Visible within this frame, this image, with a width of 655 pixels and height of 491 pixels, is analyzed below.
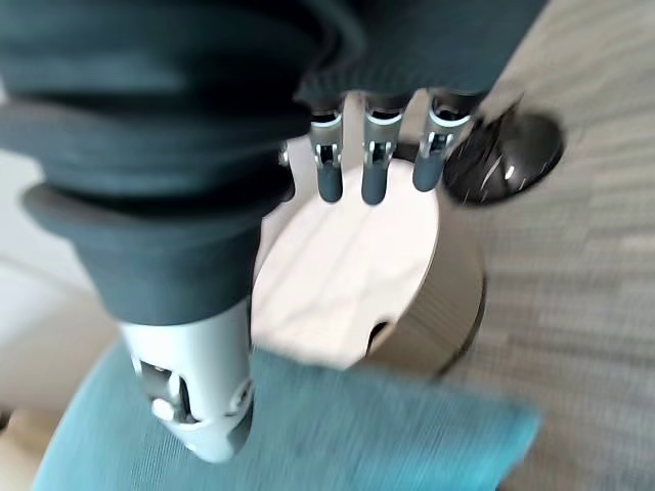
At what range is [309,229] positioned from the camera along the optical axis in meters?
0.83

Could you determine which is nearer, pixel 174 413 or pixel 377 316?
pixel 174 413

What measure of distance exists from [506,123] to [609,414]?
734mm

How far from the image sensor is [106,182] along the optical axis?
42 mm

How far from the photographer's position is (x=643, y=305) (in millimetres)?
539

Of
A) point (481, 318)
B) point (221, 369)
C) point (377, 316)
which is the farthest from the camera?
point (481, 318)

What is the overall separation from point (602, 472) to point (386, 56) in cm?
68.7

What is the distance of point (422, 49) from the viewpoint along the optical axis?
0.07 metres

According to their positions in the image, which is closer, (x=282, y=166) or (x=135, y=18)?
(x=135, y=18)

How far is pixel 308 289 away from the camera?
0.71m

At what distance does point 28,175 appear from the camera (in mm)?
679

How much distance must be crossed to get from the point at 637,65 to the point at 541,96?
0.653 feet

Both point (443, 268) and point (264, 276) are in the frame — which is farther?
point (264, 276)

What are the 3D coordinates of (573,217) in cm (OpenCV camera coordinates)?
(55.1, -9.3, 68.3)

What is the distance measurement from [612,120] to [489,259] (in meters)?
0.41

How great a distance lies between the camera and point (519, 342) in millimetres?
634

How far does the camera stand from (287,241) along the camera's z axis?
2.885 feet

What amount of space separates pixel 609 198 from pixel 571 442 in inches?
18.80

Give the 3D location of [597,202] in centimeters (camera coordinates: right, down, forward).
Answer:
(58.8, -12.3, 66.7)

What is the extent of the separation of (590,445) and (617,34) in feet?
3.29

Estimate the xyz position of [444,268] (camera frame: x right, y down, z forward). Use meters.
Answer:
(0.246, 0.013, 0.601)

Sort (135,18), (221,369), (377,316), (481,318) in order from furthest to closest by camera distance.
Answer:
(481,318), (377,316), (221,369), (135,18)

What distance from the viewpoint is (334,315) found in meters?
0.62
